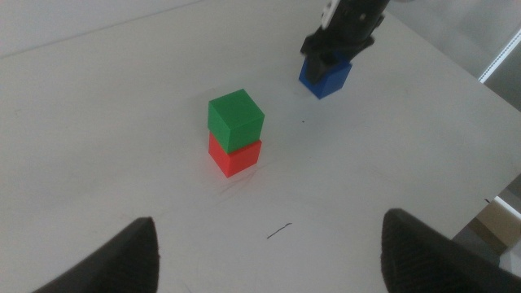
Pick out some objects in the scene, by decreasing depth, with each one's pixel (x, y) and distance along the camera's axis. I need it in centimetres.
1. red cube: [231, 163], 49.0 cm
2. green cube: [234, 120], 43.4 cm

